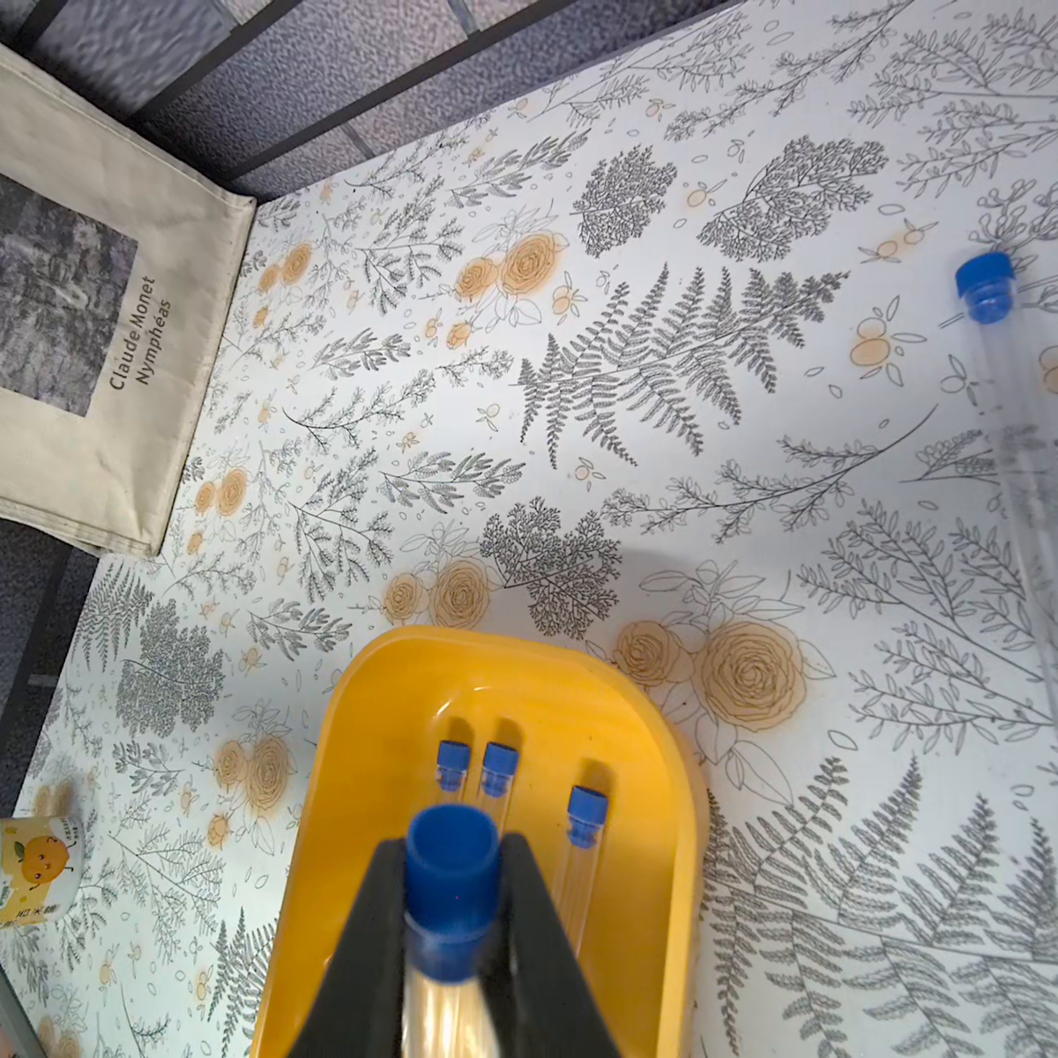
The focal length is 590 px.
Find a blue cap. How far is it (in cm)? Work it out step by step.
Pixel: (449, 839)
Edges: (405, 893), (498, 894)
Span in pixels = √((498 - 405)² + (894 - 893)²) = 93 px
True span ≈ 1.3 cm
Depth = focal length × true span / span in pixels = 590 × 1.3 / 93 = 8.2 cm
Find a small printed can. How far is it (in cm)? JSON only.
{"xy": [19, 865], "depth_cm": 44.5}
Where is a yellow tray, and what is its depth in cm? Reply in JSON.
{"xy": [431, 685], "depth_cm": 29.1}
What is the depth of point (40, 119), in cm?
50.7
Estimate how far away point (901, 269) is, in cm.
24.0
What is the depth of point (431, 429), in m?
0.376
